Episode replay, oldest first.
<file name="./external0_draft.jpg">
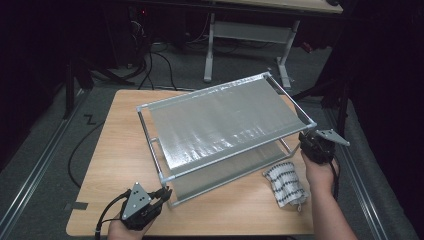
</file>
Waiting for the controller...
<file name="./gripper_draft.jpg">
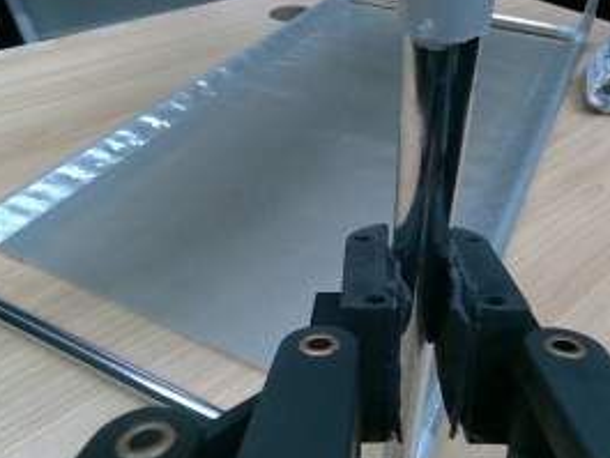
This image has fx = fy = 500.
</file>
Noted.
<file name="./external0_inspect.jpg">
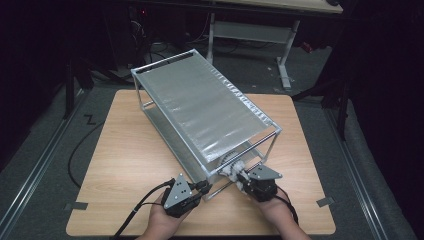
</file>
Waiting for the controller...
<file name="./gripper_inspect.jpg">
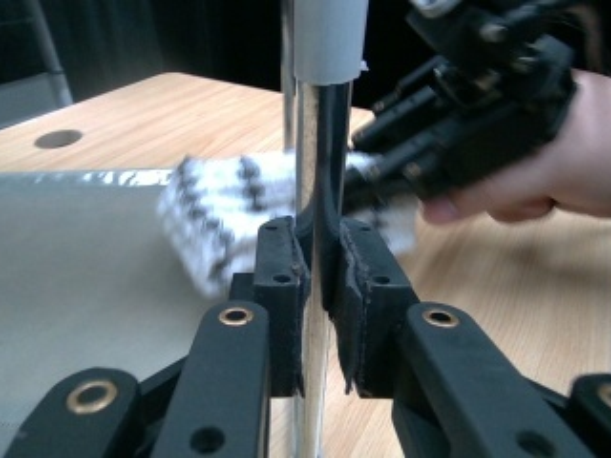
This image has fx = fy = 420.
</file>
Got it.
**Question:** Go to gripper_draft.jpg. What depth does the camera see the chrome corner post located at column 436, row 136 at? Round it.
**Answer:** ~8 cm

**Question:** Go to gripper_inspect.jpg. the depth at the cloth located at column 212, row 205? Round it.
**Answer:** ~22 cm

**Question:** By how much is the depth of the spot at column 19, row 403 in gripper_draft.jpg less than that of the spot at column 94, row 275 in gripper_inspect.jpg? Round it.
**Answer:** 5 cm

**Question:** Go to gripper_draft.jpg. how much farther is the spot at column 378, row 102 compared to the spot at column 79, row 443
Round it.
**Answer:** ~19 cm

